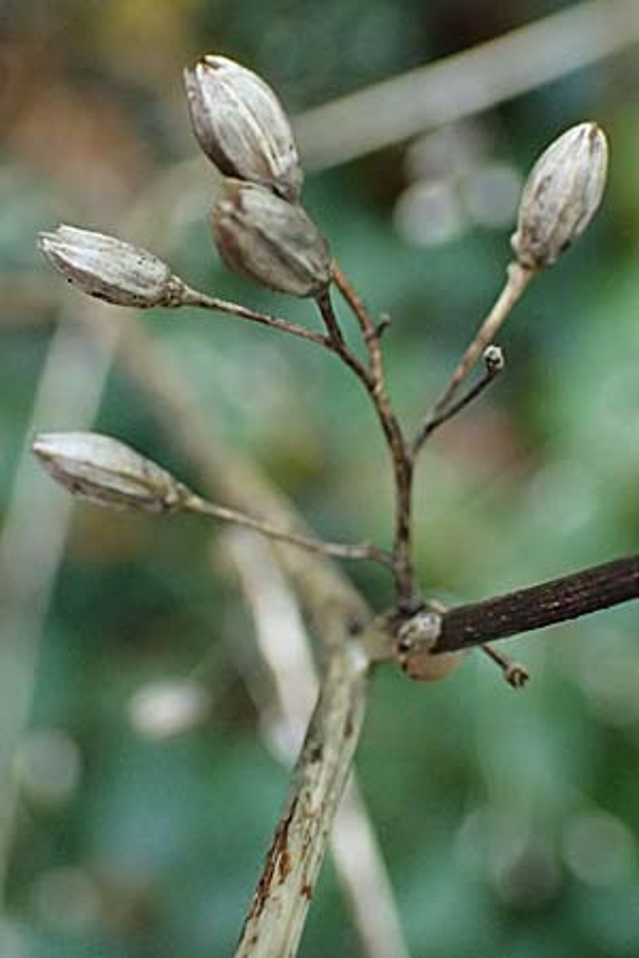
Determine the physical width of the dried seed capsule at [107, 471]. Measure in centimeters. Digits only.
0.5
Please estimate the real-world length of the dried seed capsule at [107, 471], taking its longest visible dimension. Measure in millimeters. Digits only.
12
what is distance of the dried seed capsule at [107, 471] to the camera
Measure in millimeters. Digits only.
197
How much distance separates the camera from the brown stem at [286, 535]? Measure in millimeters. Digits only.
192
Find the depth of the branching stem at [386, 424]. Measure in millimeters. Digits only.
186
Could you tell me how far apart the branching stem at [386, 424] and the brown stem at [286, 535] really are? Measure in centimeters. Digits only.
1.3
